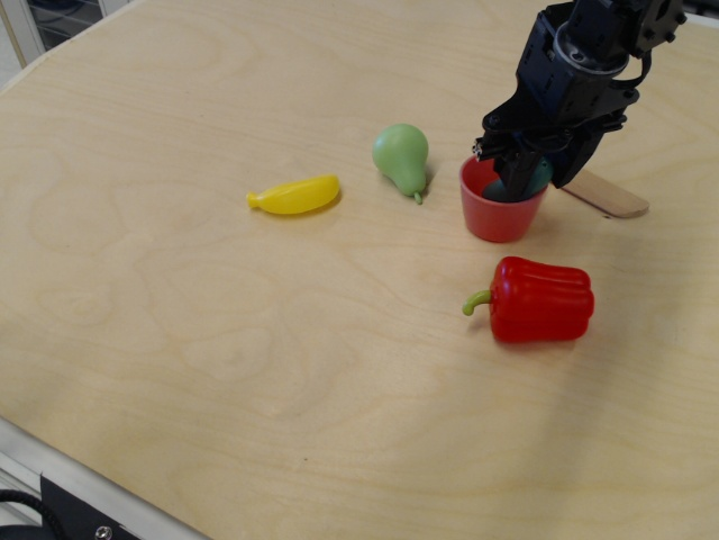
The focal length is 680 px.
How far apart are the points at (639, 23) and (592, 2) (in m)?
0.026
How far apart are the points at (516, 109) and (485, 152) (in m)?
0.029
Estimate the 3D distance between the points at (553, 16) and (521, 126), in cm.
6.0
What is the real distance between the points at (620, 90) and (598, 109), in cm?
2.4
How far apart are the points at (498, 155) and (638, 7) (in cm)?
11.1
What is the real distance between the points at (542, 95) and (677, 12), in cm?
8.0
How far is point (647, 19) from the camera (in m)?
0.318
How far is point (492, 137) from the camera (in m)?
0.391
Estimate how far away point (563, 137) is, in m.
0.414
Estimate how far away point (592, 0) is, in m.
0.330
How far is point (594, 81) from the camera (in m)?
0.365
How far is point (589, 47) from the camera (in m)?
0.345
